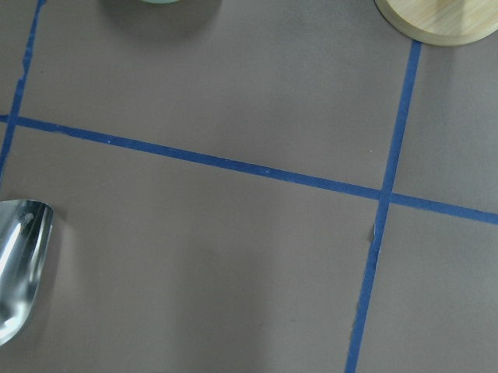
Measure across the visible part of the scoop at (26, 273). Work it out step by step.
Physical span ≈ 12.5 cm
Edge pixels: (26, 200), (26, 320)
Span in pixels = 320 − 200 = 120 px
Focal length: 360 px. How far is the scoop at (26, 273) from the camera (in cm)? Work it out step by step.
Depth = focal length × physical span / span in pixels = 360 × 12.5 / 120 = 37.5 cm
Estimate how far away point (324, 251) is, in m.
0.356
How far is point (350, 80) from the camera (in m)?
0.361
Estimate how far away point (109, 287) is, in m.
0.373
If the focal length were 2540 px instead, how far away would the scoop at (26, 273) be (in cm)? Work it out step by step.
Depth = focal length × physical span / span in pixels = 2540 × 12.5 / 120 = 264.6 cm
